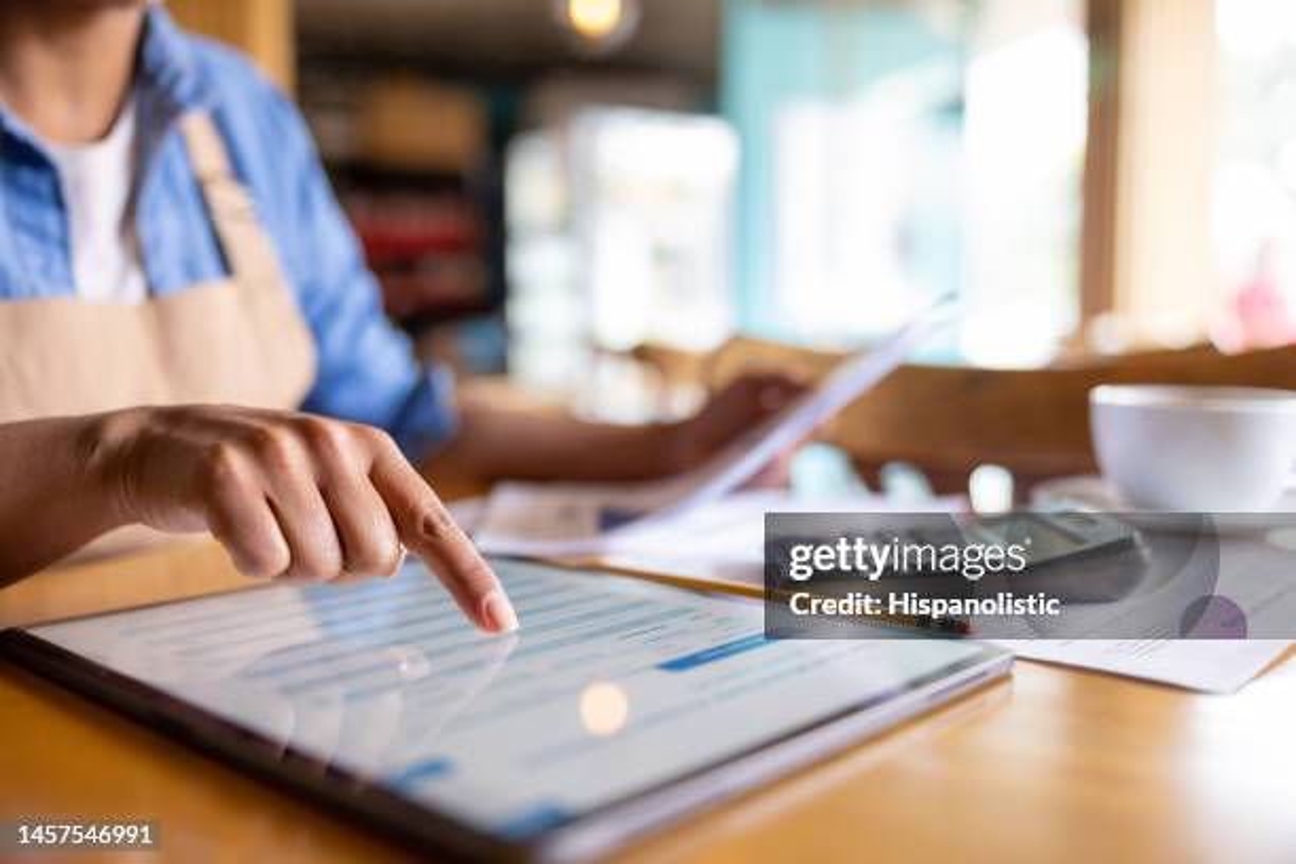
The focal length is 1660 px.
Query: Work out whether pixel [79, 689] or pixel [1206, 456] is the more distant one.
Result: pixel [1206, 456]
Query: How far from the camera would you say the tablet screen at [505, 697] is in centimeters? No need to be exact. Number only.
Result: 43
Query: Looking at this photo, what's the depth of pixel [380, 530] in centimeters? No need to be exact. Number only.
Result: 48
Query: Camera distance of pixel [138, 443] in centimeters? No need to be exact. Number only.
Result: 52
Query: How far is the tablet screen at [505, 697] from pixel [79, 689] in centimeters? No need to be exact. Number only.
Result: 12
